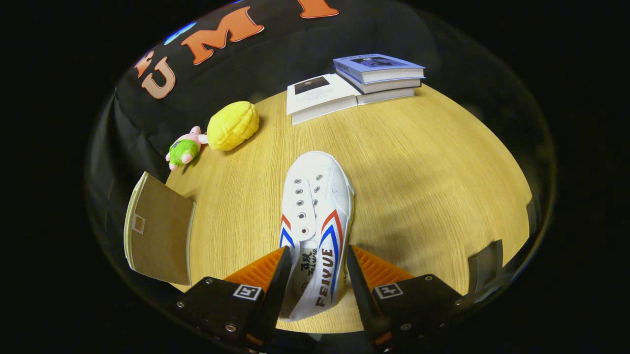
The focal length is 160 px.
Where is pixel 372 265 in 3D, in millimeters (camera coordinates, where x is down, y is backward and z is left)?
(71, -103, -40)

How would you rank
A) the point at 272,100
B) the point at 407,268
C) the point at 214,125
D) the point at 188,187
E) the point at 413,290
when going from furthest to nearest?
the point at 272,100, the point at 188,187, the point at 214,125, the point at 407,268, the point at 413,290

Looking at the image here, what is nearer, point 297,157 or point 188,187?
point 297,157

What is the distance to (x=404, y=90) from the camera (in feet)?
0.913

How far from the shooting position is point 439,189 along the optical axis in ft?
0.578

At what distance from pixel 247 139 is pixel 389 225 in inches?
16.40

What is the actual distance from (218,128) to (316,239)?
14.40 inches

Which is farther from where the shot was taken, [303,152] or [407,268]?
[303,152]

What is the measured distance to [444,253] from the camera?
0.131 metres

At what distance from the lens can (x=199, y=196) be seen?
0.347 m

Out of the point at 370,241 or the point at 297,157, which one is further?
the point at 297,157

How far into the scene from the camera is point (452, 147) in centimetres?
19.8

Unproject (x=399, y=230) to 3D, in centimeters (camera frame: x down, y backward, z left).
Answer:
(6.5, -16.9, -9.5)

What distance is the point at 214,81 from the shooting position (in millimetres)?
485

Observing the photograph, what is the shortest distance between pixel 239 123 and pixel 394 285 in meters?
0.425

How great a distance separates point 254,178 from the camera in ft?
0.989

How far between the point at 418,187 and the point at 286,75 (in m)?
0.717

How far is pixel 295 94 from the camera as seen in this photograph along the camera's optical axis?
0.395 m

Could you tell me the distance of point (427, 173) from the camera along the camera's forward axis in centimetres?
19.4

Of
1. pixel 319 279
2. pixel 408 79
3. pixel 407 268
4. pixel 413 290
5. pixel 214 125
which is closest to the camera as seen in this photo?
pixel 413 290

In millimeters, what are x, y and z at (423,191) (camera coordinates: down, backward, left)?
(11, -184, -137)

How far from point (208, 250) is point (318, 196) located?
0.275 meters

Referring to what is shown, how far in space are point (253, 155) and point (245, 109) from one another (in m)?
0.144
